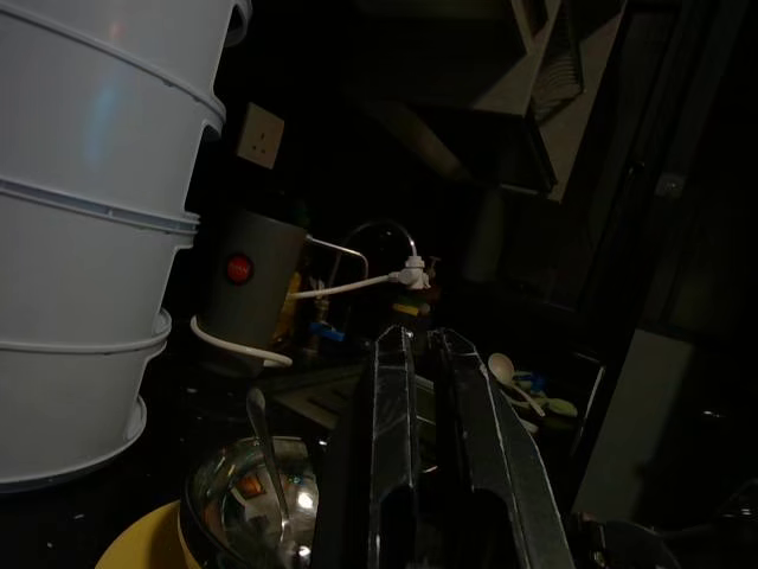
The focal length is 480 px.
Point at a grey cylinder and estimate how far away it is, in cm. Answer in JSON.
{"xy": [256, 266], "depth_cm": 67.8}
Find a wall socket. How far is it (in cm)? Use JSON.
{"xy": [264, 127], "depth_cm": 80.7}
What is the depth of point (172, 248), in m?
0.395
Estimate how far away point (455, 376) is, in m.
0.084
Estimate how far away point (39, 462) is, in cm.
33.5
